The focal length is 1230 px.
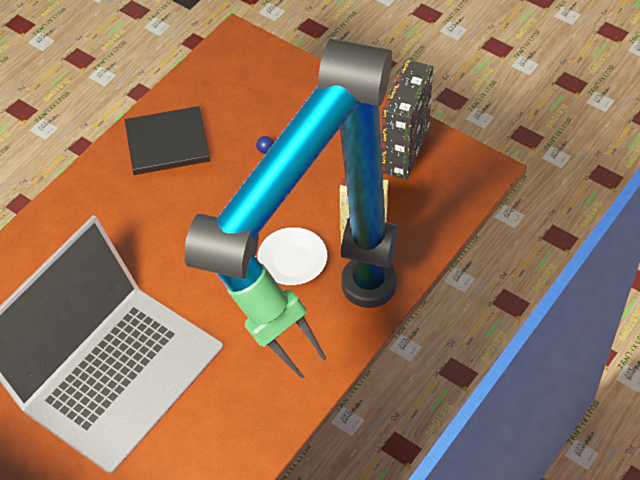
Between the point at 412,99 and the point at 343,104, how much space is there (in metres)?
0.716

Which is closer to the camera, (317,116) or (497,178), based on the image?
(317,116)

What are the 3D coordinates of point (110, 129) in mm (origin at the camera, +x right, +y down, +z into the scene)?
(-477, -251, 2788)

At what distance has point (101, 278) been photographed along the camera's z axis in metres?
2.437

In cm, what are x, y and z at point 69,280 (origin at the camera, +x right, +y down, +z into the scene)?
(-48.6, 7.9, 237.7)

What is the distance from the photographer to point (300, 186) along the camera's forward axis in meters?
2.679

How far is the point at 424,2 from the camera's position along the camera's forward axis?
161.55 inches

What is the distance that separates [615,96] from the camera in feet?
12.600

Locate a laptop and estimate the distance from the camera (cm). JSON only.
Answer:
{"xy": [96, 350], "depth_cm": 243.8}

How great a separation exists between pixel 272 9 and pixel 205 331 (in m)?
1.893

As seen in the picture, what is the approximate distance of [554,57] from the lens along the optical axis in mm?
3943

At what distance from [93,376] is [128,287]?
202mm

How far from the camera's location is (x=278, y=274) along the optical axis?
253.7 centimetres

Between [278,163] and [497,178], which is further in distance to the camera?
[497,178]

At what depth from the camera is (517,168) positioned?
8.829 ft

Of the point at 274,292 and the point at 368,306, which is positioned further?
the point at 368,306

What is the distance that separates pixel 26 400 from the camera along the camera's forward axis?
2.366 meters

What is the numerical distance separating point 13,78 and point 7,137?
0.816 ft
